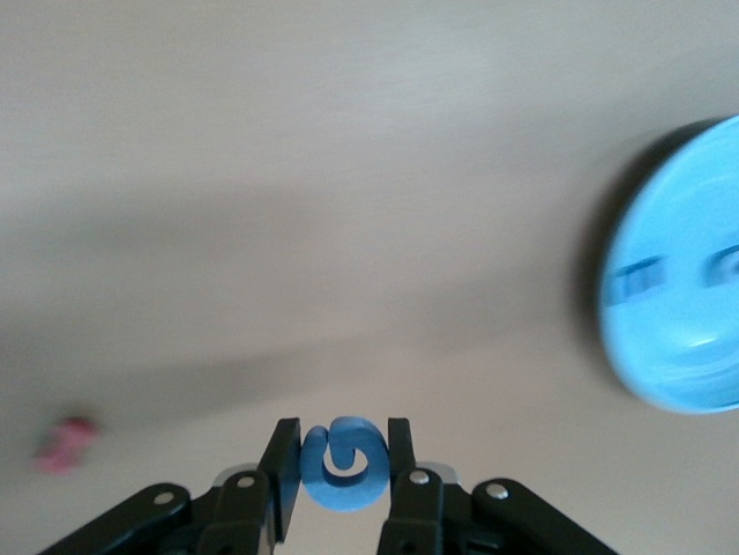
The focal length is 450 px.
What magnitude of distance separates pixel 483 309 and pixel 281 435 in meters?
0.169

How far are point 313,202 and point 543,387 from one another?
197 mm

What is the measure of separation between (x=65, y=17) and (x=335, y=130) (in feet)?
0.427

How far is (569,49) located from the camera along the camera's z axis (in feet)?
0.806

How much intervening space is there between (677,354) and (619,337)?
6.9 centimetres

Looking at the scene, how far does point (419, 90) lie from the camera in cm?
23.7

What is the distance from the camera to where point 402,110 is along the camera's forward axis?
0.780 feet

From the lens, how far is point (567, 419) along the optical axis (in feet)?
1.028

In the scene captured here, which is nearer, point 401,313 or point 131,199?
point 131,199

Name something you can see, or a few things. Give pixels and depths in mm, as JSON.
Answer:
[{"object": "blue letter", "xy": [344, 464], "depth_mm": 153}]

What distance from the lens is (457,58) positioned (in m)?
0.236

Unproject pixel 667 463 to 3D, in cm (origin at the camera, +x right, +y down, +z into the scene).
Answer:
(23.0, 14.3, 34.4)

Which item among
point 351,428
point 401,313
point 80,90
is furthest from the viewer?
point 401,313

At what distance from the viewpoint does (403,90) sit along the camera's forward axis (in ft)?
0.773

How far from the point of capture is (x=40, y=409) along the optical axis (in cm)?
24.4

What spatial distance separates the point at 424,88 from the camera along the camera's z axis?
237 millimetres

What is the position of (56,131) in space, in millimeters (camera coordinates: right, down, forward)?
(-151, -71, 211)

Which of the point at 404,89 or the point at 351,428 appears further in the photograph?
the point at 404,89
